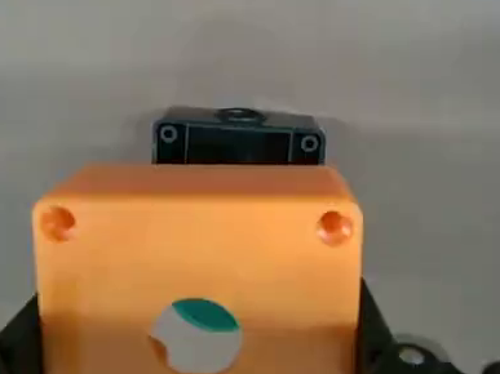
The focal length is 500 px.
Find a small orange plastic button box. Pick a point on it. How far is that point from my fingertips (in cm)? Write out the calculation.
Where the fingertips would meet: pixel (209, 289), depth ~ 15.6 cm
Small orange plastic button box: pixel (240, 254), depth ~ 11.4 cm
Ahead = object depth - fingertip depth = 11.4 - 15.6 = -4.2 cm
Right of the fingertips ~ 0.9 cm
Down from the fingertips ~ -2.2 cm
Straight-line distance = sqrt(ahead**2 + right**2 + down**2) = sqrt((-4.2)**2 + 0.9**2 + (-2.2)**2) = 4.8 cm
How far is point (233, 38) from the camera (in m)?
0.224
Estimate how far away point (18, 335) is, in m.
0.109
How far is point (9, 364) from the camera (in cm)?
10.6
